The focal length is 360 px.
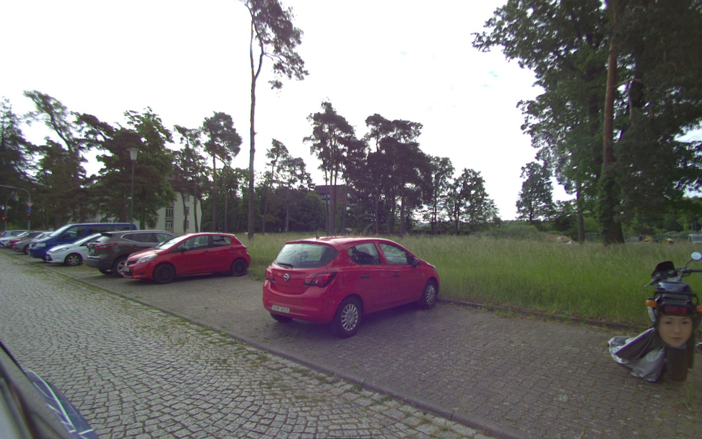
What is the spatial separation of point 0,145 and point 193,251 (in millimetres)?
78443

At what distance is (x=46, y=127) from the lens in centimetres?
4800

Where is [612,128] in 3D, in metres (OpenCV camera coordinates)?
(15.07, -4.95, 20.59)

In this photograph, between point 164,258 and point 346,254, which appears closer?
point 346,254

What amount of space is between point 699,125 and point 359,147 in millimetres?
39495

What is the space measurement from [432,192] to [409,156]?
6.49 meters

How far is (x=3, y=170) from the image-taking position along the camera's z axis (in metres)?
63.1

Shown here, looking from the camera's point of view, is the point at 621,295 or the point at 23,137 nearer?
the point at 621,295

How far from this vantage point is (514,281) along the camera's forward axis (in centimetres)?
771

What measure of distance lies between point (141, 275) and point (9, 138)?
77.9 meters

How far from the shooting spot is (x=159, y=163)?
52429mm

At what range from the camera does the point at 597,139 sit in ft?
71.1

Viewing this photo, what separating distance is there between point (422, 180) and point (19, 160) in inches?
2757

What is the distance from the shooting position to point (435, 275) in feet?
24.5

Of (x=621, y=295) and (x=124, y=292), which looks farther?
(x=124, y=292)

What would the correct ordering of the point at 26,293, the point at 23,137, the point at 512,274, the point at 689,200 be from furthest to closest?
the point at 23,137
the point at 689,200
the point at 26,293
the point at 512,274

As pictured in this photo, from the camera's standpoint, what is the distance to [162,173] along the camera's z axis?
54.4 m

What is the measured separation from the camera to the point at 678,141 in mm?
16926

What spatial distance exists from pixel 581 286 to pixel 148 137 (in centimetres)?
5957

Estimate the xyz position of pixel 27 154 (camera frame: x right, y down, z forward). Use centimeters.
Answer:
(-5709, -1115, 6542)

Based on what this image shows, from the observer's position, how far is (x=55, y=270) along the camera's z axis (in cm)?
1494

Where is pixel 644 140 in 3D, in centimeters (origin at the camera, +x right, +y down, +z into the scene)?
(1376, -347, 1680)

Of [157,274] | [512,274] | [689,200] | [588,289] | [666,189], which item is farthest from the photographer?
[689,200]
